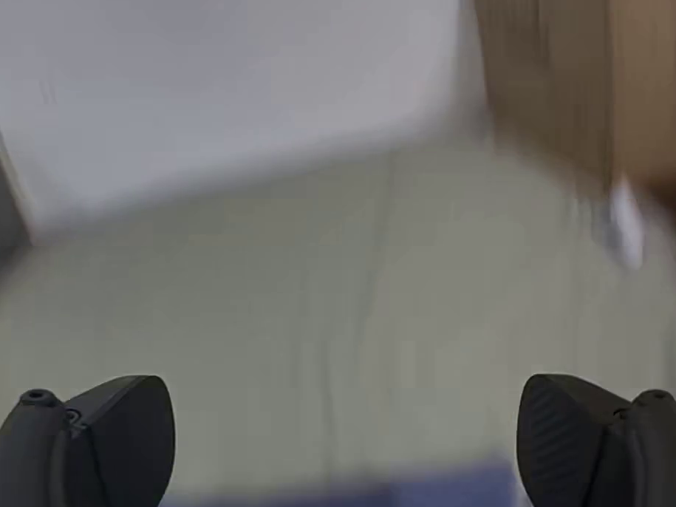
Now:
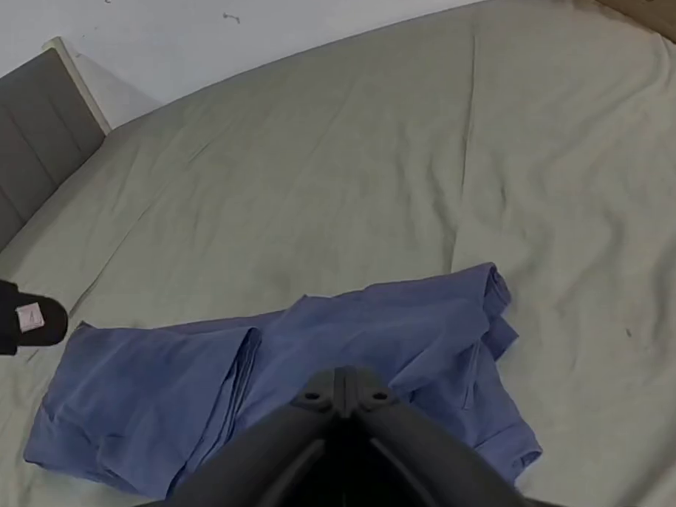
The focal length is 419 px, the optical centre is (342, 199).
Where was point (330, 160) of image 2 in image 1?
[233, 321]
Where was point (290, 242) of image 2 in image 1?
[187, 412]
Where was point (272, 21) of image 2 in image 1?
[200, 142]
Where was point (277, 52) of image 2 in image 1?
[202, 173]
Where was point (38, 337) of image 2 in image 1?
moved
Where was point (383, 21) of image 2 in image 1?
[307, 151]
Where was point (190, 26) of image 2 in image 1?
[120, 136]
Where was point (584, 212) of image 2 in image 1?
[464, 408]
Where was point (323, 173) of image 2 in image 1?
[224, 336]
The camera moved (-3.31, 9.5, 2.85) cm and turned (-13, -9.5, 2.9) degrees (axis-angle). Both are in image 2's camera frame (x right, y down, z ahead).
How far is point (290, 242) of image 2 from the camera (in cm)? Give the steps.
Same point in image 1: (187, 412)
Lens distortion: too large to triangulate
Depth by eye: about 43.9 cm
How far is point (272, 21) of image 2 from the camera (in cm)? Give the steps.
Same point in image 1: (200, 142)
Lens distortion: too large to triangulate
Depth by eye: about 111.2 cm
